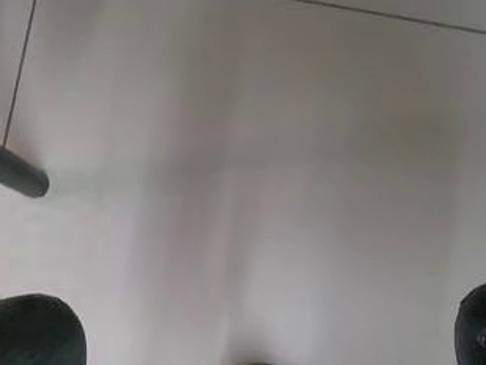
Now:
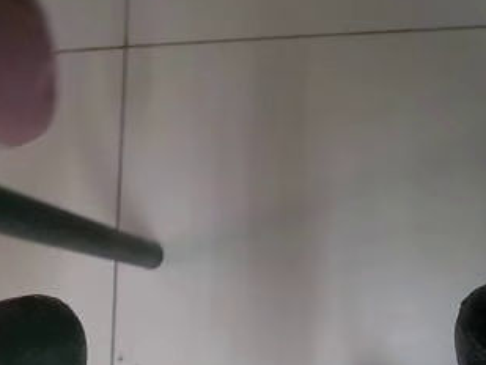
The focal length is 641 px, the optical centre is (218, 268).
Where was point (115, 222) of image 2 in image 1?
[2, 139]
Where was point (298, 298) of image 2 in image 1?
[182, 254]
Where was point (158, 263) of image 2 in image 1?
[41, 193]
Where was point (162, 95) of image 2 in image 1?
[78, 15]
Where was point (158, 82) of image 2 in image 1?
[75, 0]
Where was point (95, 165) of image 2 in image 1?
out of view
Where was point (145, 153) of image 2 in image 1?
[48, 73]
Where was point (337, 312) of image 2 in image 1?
[219, 275]
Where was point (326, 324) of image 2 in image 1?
[206, 286]
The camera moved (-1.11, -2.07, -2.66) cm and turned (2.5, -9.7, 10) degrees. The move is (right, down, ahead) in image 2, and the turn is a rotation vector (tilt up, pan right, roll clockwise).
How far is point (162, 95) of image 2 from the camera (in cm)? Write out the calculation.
Match in image 1: (78, 15)
Lens distortion: small
Without the rotation = (78, 15) rotated by (-2.5, 9.7, -10) degrees = (152, 71)
Disparity in y = 71 - 95 = -24 px
Pixels from centre = 71 - 268 = -197 px
Depth = (focal length * move down - pixels from centre * move ahead) / disparity = (641 * (-2.07) - (-197) * (-2.66)) / (-24) = (-1326.87 - 524.02) / (-24) = -1850.89 / (-24) = 77.1 cm
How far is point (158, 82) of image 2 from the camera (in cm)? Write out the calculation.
Match in image 1: (75, 0)
Lens distortion: small
Without the rotation = (75, 0) rotated by (-2.5, 9.7, -10) degrees = (147, 57)
Disparity in y = 57 - 82 = -25 px
Pixels from centre = 57 - 268 = -211 px
Depth = (focal length * move down - pixels from centre * move ahead) / disparity = (641 * (-2.07) - (-211) * (-2.66)) / (-25) = (-1326.87 - 561.26) / (-25) = -1888.13 / (-25) = 75.5 cm
